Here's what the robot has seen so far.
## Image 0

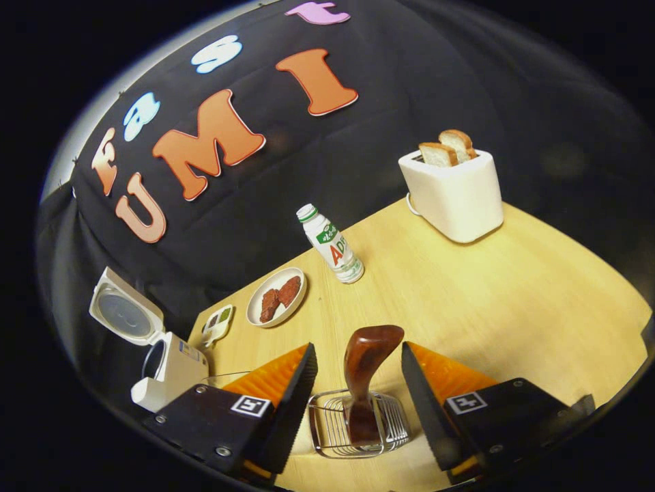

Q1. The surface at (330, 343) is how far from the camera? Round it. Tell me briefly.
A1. It's 35cm away.

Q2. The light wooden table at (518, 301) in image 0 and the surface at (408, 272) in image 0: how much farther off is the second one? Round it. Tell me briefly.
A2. Close to 18cm.

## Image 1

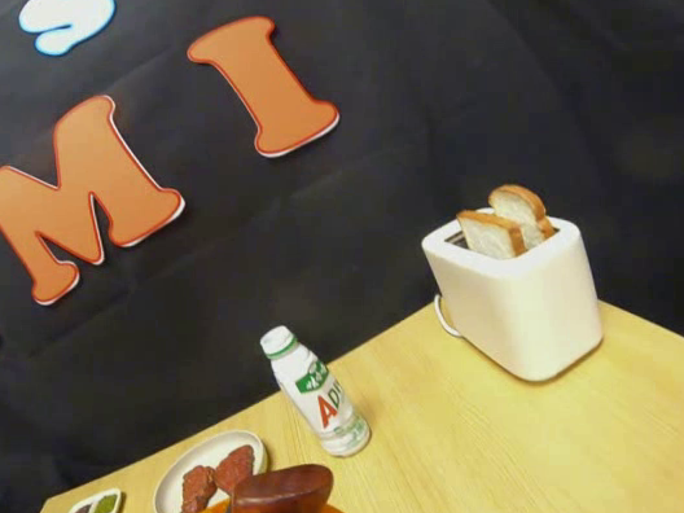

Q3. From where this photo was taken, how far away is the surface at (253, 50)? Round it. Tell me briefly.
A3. It's roughly 64cm from the lens.

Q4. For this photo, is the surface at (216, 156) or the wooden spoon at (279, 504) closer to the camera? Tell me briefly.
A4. Pretty sure it's the wooden spoon at (279, 504).

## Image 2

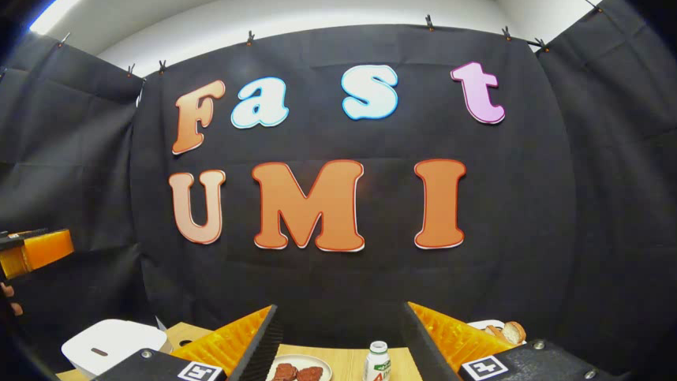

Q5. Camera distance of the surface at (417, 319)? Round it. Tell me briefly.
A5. 12cm or so.

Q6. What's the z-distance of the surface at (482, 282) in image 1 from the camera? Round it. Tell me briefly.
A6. Around 41cm.

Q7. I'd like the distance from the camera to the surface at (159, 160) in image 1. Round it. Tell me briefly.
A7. The camera is 65cm from the surface at (159, 160) in image 1.

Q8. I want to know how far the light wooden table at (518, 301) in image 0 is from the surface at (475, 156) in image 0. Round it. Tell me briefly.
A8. Around 26cm, point to point.

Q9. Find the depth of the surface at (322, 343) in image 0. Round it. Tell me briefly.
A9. That's 36cm.

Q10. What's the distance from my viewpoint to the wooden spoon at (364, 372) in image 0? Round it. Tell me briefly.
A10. That's 11cm.

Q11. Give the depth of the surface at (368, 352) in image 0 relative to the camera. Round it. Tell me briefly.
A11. Approximately 10cm.

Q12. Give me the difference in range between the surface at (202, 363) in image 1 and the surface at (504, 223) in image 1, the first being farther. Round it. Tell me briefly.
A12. Roughly 34cm.

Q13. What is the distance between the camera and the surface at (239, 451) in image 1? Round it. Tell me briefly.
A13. Roughly 54cm.

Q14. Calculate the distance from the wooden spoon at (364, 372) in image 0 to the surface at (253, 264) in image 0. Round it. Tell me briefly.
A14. I'd say 78cm.

